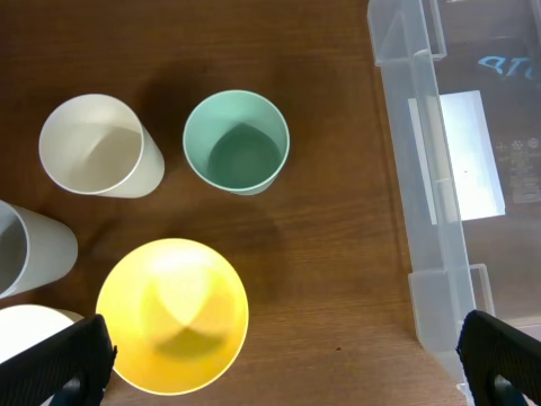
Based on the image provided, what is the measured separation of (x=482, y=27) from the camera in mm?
359

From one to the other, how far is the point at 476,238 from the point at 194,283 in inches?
10.42

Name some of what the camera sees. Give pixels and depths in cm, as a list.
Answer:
- cream cup (98,144): 33.4 cm
- green cup (234,140): 35.1 cm
- yellow bowl (173,316): 33.4 cm

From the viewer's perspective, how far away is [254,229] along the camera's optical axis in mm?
345

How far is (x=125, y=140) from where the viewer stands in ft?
1.138

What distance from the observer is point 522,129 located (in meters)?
0.342

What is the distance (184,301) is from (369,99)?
0.855 feet

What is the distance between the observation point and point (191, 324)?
333 mm

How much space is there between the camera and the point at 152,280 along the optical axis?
335 mm

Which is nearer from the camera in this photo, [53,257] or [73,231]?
[53,257]

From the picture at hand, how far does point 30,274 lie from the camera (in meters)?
0.273

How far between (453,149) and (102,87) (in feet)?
1.154

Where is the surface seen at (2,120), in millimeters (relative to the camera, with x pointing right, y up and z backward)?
(-264, 82, -373)

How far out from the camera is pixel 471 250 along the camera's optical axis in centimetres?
33.0

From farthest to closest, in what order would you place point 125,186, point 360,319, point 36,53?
1. point 36,53
2. point 360,319
3. point 125,186

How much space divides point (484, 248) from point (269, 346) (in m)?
0.218

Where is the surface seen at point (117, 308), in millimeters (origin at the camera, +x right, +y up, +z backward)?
(-127, -88, -310)
